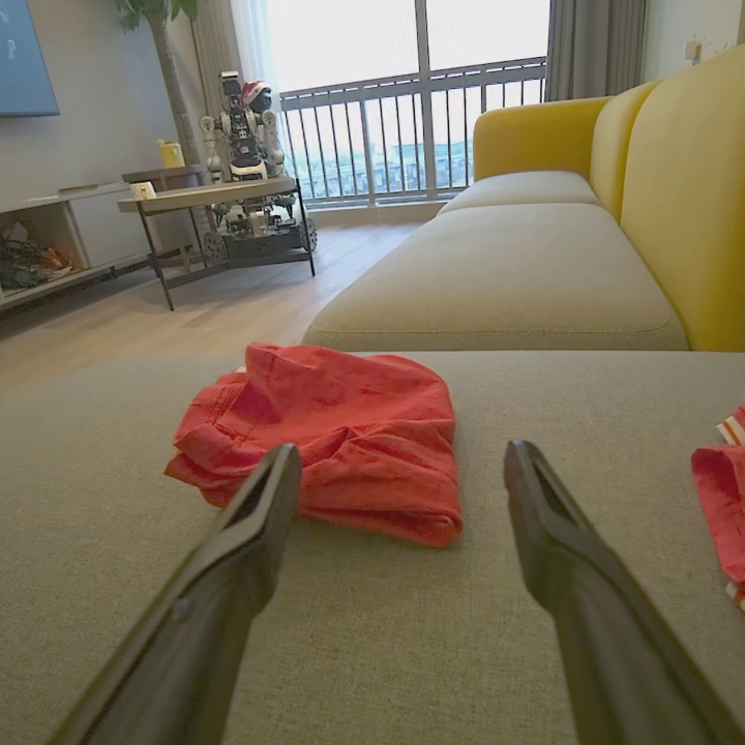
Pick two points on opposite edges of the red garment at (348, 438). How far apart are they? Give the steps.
Physical size ~ 15.5 cm
Opposite edges: (189, 409), (453, 458)
Size in pixels = sqrt((453 - 189)**2 + (458 - 409)**2) = 269 px
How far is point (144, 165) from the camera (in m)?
3.201
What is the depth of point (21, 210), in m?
2.416
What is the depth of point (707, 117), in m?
0.710
